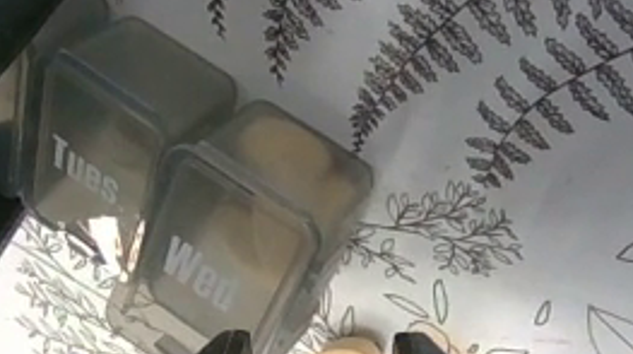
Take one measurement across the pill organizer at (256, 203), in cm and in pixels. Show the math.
Physical size ≈ 3.2 cm
Opposite edges: (149, 203), (323, 286)
Size in pixels = √((323 - 149)² + (286 - 203)²) = 193 px
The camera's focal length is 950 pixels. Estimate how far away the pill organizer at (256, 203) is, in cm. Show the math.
Distance = focal length × physical size / size in pixels = 950 × 3.2 / 193 = 15.8 cm
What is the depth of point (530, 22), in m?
0.130
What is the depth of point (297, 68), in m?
0.156
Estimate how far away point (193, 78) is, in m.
0.161
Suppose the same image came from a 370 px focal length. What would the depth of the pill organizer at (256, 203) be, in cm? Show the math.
Distance = focal length × physical size / size in pixels = 370 × 3.2 / 193 = 6.1 cm
